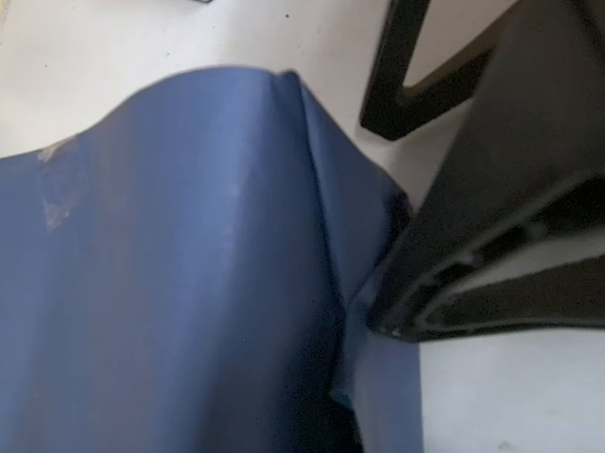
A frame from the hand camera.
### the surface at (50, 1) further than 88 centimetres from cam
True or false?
False.

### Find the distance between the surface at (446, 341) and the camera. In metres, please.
0.137 metres.

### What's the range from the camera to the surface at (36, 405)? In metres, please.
0.121 metres.

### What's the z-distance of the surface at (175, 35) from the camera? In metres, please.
0.256 metres.

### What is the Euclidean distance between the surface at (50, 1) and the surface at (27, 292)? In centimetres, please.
31.8 centimetres.

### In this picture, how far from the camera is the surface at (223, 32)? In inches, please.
9.1 inches.

